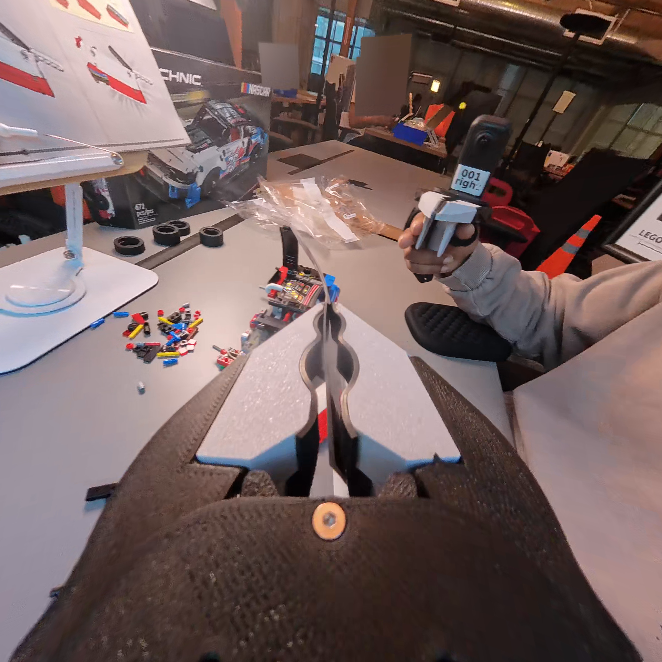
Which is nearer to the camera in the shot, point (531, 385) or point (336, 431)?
point (336, 431)

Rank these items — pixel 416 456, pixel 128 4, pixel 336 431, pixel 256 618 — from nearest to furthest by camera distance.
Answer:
pixel 256 618 < pixel 416 456 < pixel 336 431 < pixel 128 4

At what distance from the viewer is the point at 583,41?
14.911ft

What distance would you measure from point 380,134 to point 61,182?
2.745 meters

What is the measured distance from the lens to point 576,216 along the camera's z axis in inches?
39.45

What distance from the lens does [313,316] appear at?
4.64 inches

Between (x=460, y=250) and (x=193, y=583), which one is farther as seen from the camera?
(x=460, y=250)

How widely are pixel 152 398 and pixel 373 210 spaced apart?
0.774 m

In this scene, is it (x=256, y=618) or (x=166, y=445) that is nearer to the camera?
(x=256, y=618)

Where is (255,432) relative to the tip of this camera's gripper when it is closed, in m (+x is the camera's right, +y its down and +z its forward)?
(-0.019, 0.040, -0.082)

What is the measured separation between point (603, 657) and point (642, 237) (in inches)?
34.49

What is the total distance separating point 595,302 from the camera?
0.378m

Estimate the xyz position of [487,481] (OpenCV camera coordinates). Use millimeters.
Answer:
(34, 33, 60)

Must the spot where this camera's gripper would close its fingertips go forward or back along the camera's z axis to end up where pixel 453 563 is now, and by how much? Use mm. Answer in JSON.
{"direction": "back", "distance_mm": 108}

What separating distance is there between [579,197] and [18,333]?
158.5 centimetres

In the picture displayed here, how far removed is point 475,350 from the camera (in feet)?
1.488

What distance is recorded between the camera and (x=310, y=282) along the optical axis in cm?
40.0

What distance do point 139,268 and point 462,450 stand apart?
1.688 ft

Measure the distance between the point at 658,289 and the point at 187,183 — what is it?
76.8cm

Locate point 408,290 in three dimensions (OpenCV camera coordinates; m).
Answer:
(0.161, -0.084, 0.581)

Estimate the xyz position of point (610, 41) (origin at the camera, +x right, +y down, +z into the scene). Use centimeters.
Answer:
(440.8, -456.0, 438.1)

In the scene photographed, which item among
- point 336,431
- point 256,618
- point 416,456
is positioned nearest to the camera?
point 256,618

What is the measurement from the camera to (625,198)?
317.6 centimetres

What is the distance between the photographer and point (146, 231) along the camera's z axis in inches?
20.67

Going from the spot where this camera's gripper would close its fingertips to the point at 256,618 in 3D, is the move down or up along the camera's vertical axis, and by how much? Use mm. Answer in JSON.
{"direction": "down", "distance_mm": 55}

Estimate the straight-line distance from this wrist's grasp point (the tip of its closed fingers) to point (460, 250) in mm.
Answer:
283

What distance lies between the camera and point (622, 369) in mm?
323
